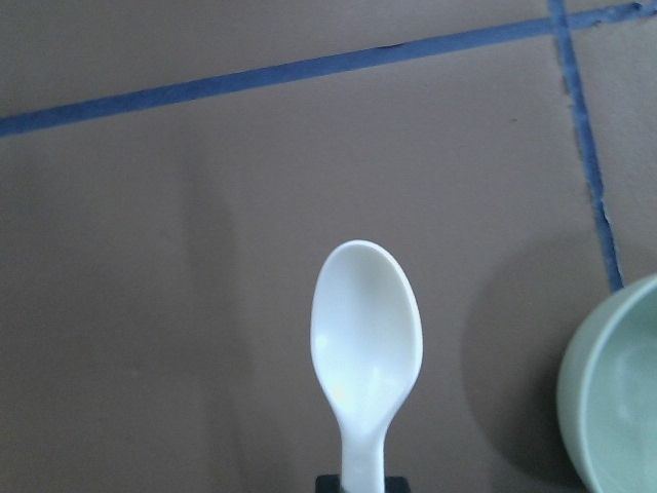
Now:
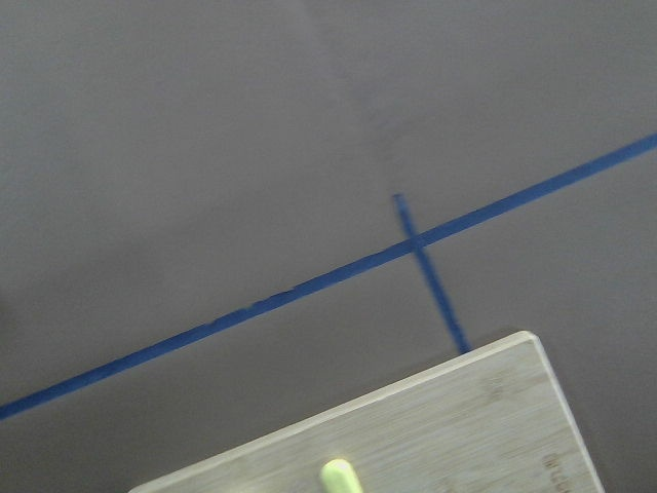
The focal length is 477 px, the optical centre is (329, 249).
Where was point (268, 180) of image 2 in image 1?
out of view
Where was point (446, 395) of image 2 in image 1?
out of view
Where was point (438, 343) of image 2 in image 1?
out of view
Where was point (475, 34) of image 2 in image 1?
out of view
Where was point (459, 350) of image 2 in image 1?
out of view
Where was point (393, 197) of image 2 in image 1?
out of view
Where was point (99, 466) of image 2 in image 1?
out of view
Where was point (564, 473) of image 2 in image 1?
out of view
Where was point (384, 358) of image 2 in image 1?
out of view
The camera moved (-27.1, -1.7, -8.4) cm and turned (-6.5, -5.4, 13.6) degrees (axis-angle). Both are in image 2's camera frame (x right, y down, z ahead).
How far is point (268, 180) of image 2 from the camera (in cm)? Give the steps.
In image 1: out of view, so can't triangulate
Depth ≈ 34.0 cm
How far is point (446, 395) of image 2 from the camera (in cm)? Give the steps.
In image 1: out of view, so can't triangulate
Depth ≈ 32.9 cm
